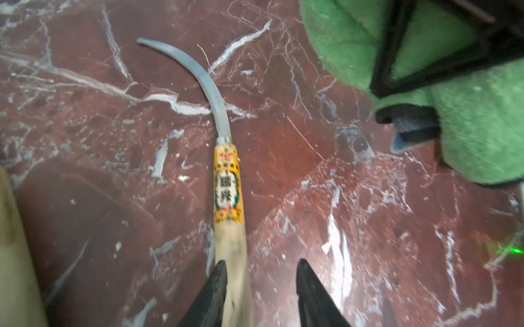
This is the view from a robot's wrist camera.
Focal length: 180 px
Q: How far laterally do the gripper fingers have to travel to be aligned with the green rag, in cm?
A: I'd say 11 centimetres right.
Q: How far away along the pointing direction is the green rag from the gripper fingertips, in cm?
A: Looks like 3 centimetres.
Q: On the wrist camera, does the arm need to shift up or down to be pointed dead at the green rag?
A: Up, toward the green rag.
